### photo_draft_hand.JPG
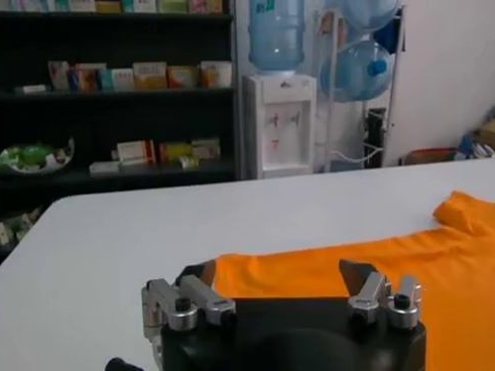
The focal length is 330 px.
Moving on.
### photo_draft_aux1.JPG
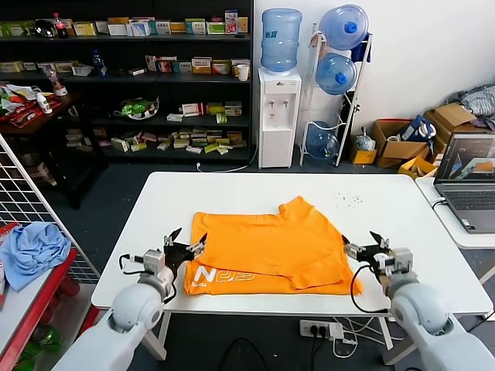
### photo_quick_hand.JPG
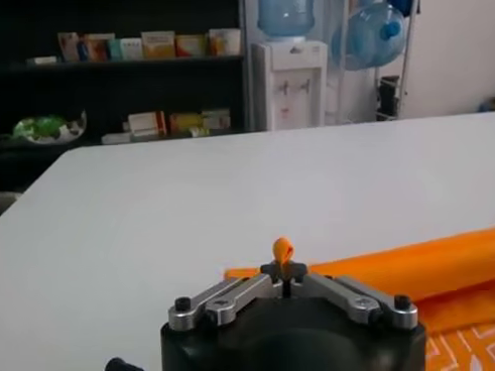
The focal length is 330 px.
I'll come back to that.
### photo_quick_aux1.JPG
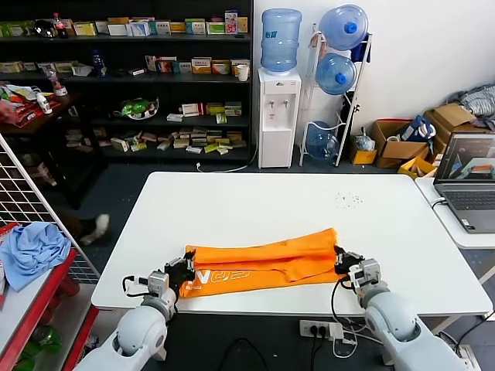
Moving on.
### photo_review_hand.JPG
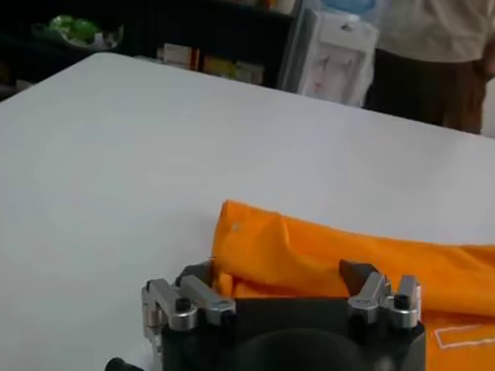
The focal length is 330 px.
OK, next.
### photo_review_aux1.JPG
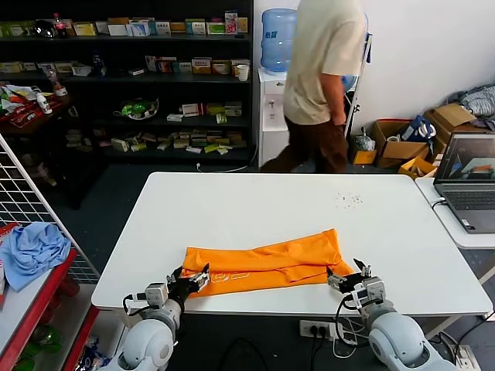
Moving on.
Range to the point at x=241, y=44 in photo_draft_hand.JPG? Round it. 169 cm
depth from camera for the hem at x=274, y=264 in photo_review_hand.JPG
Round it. 24 cm
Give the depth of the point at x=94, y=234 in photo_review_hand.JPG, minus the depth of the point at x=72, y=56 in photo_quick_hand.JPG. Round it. -136 cm
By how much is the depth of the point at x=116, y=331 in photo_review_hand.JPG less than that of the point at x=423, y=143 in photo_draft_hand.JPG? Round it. 195 cm
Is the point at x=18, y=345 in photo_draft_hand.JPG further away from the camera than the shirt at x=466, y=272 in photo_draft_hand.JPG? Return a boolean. False
